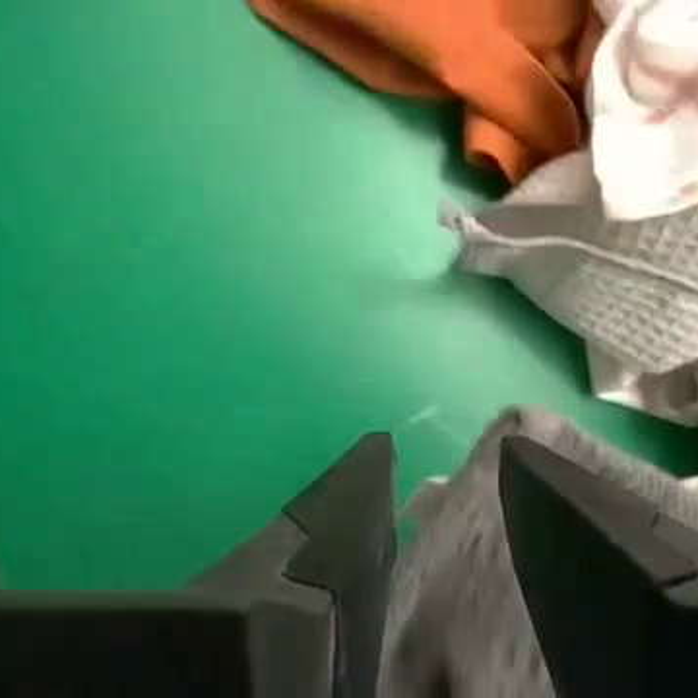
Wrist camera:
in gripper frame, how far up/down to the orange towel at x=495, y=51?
8.0 centimetres up.

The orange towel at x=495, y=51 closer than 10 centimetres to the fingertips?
No.

